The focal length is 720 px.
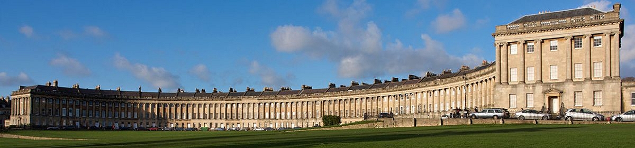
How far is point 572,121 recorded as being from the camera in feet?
166

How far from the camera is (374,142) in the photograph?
30.1 metres

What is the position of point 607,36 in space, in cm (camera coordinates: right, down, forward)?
(2499, -326, 6222)

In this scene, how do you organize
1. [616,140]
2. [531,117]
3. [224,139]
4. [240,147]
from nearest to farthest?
1. [616,140]
2. [240,147]
3. [224,139]
4. [531,117]

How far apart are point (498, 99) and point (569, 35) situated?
8.51 metres

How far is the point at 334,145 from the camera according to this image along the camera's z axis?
29.4 m

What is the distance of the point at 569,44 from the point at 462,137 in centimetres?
3646

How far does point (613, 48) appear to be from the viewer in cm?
6228

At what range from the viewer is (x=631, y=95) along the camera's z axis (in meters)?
63.5

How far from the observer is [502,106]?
66750 mm

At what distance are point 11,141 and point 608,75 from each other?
51768 mm

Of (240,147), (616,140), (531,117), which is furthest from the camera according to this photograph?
(531,117)

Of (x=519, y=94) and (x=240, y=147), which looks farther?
(x=519, y=94)

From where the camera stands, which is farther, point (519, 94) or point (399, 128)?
point (519, 94)

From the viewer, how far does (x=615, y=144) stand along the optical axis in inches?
979

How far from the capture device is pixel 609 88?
201 ft

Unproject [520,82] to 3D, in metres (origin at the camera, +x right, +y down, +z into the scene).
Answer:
(18.53, 0.80, 66.00)

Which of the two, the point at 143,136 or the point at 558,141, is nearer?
the point at 558,141

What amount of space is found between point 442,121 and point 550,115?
861cm

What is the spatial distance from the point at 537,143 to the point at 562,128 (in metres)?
15.5

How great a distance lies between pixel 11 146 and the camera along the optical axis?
4703 cm

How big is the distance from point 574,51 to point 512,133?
1303 inches

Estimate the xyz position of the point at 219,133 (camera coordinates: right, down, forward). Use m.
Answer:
(-8.48, 5.19, 62.47)
